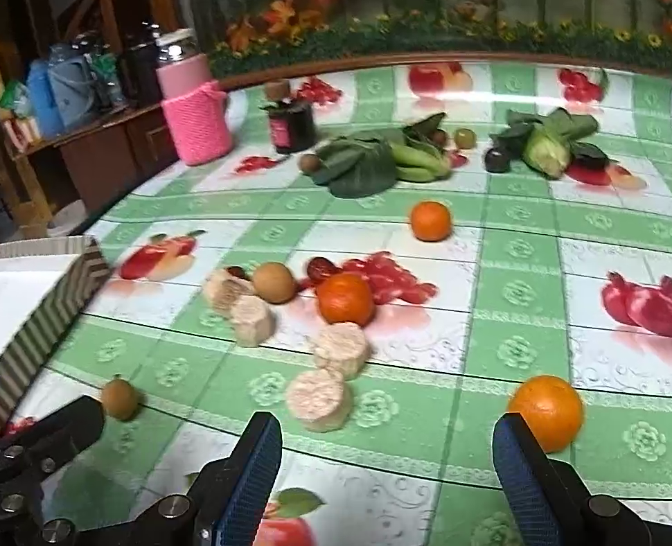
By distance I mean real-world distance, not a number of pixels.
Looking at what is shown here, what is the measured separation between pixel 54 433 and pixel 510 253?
27.9 centimetres

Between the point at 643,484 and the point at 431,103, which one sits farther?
the point at 431,103

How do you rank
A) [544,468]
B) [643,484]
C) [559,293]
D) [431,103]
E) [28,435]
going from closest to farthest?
[544,468] → [28,435] → [643,484] → [559,293] → [431,103]

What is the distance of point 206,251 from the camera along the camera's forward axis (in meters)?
0.351

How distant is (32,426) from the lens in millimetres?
111

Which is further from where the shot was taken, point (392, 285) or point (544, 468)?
point (392, 285)

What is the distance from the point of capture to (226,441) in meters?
0.196

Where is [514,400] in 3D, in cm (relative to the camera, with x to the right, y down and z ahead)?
(7.5, 5.3, 16.3)

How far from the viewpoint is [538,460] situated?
8.1 cm

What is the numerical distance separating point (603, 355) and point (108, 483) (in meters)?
0.273

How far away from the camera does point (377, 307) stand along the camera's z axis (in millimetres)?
256

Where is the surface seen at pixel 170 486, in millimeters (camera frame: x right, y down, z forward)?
(-82, 99, 176)

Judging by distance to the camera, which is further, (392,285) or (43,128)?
(43,128)

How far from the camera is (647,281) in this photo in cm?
23.1

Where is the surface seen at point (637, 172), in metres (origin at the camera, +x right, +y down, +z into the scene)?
(0.312, -0.116, 0.361)

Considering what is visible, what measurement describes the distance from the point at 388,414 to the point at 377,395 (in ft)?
0.041

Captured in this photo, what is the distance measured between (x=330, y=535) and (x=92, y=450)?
147mm

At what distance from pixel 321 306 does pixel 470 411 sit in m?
0.098

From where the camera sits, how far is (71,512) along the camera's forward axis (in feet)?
0.551

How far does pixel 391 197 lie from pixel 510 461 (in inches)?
11.80

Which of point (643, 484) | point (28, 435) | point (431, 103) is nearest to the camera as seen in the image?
point (28, 435)

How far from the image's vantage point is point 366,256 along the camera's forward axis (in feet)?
0.994

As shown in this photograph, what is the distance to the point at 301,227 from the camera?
1.154ft
